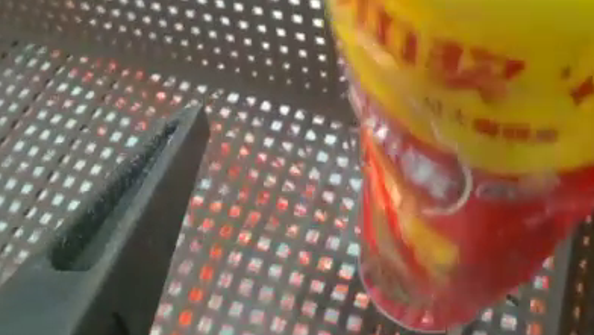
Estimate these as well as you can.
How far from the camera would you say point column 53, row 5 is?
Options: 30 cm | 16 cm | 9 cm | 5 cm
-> 30 cm
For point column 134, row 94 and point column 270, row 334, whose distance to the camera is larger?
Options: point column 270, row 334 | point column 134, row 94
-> point column 134, row 94
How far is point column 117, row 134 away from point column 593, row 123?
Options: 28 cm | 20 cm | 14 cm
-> 28 cm
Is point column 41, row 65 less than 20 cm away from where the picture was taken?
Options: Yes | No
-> No
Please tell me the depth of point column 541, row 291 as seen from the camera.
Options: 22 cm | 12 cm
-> 22 cm
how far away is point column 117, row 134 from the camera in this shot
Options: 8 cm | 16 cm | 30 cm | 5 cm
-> 30 cm
